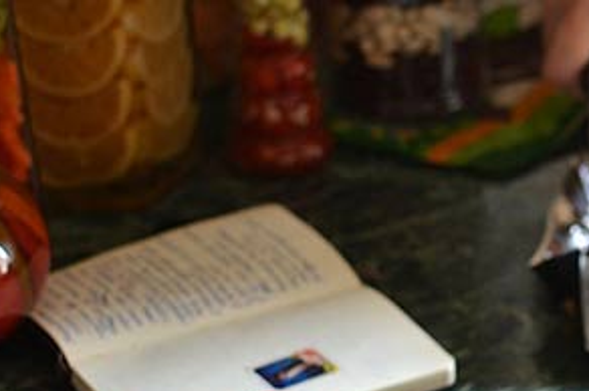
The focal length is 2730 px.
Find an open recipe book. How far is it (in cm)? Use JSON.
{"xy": [230, 329], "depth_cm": 117.7}
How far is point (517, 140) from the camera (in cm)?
135.1
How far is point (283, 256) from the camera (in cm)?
122.8
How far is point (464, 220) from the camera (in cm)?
129.3
